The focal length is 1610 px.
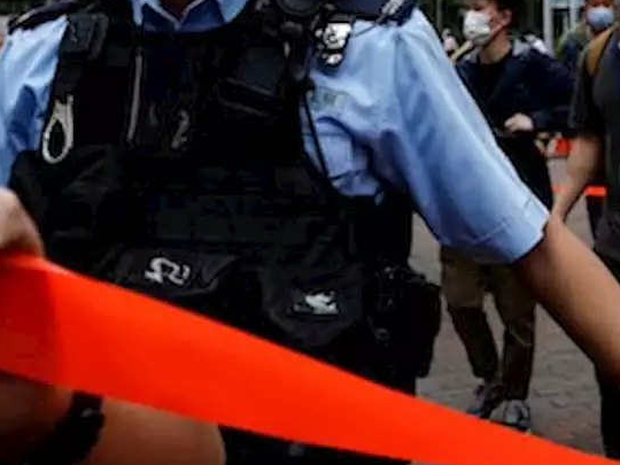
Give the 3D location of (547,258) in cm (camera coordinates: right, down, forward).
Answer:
(32, 4, 215)

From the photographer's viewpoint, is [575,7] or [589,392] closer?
[589,392]

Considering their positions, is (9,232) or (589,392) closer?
(9,232)

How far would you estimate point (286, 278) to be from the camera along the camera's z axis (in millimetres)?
2037

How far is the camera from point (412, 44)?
2.13 m

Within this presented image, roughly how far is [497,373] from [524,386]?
8.1 inches

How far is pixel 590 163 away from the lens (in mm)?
5807

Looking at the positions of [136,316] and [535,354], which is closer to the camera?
[136,316]

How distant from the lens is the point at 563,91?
274 inches

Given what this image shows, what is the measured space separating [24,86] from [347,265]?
1.78 ft

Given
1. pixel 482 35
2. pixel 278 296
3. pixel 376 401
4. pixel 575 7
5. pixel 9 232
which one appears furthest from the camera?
pixel 575 7

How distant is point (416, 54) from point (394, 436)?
0.79 m

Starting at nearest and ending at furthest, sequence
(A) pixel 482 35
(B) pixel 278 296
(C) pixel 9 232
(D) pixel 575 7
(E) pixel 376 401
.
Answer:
(C) pixel 9 232, (E) pixel 376 401, (B) pixel 278 296, (A) pixel 482 35, (D) pixel 575 7

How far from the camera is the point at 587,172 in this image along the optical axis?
19.1 ft

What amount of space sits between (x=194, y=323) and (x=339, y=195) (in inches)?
34.8

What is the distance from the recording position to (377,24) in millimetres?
2141

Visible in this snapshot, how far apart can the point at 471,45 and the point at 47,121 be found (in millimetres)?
5305

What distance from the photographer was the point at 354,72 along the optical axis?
2122 mm

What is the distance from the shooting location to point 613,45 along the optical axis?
568cm

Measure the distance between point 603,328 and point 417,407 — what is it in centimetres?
61

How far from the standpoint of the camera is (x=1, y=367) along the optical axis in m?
1.06

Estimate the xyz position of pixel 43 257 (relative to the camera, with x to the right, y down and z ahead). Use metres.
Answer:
(-0.17, 0.02, 1.08)

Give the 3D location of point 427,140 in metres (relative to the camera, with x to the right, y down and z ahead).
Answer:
(0.16, -0.12, 2.15)
